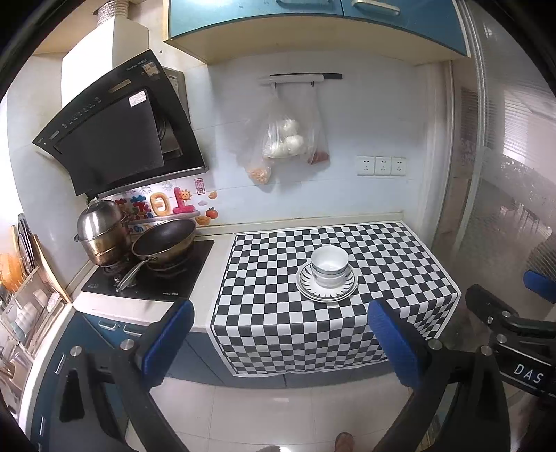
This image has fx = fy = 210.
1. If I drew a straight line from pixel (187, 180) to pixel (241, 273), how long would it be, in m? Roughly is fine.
0.52 meters
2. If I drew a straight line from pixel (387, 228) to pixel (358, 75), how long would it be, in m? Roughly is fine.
0.72 meters
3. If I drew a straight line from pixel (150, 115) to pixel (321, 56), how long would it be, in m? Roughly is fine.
0.69 meters
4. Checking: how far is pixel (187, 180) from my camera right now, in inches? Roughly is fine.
36 inches
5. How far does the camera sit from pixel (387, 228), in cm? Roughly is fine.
94 centimeters
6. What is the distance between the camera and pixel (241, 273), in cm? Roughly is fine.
77 centimeters
